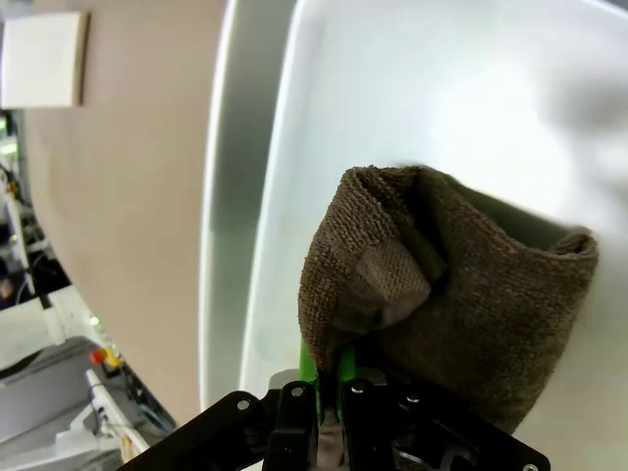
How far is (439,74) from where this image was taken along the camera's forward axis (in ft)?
0.35

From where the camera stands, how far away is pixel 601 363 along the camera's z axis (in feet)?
0.31

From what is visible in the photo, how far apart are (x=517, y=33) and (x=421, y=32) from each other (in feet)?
0.11

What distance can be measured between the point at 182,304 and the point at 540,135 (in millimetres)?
254

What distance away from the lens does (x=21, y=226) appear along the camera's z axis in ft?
5.13

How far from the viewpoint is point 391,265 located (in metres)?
0.11

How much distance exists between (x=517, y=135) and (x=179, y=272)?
22.9 cm

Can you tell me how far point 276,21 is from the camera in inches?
5.13

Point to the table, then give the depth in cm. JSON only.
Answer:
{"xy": [128, 195], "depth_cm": 27.5}

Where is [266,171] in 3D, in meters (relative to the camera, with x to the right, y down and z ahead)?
(-0.022, -0.033, 0.165)

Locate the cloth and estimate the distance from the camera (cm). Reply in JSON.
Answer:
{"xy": [451, 285], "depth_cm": 10.6}

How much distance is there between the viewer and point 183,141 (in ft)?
0.67

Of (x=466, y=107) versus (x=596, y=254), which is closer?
(x=596, y=254)

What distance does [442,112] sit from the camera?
111 millimetres

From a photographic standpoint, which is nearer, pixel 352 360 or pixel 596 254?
pixel 596 254

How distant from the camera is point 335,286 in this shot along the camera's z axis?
111 millimetres

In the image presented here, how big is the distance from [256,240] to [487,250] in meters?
0.12

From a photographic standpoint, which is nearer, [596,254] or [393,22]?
[596,254]

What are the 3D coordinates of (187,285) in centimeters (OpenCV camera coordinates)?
(-9.1, 3.1, 24.6)
